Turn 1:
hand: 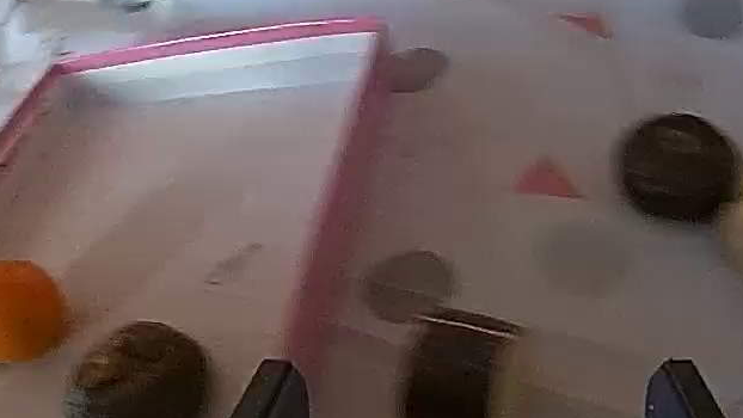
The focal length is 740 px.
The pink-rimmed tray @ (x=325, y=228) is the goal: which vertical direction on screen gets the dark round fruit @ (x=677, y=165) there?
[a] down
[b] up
a
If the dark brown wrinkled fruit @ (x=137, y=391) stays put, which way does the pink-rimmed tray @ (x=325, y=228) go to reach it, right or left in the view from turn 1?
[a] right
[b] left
b
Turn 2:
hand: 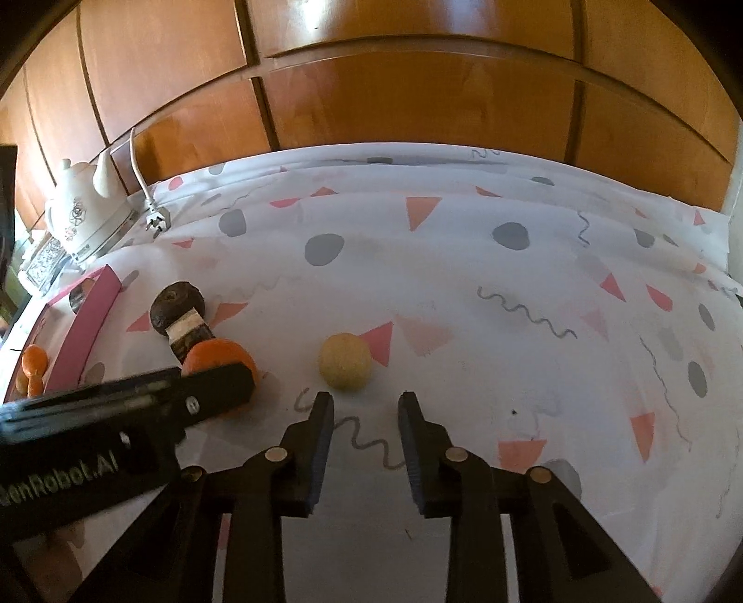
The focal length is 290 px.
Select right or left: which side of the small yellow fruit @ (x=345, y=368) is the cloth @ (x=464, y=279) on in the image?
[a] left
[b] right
b
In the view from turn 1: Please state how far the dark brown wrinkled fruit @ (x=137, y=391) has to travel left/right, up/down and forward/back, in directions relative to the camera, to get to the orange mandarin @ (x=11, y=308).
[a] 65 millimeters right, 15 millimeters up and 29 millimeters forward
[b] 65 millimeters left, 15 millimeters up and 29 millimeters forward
b
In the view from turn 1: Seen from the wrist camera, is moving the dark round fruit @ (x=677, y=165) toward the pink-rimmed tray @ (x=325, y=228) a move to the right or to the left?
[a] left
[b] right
a
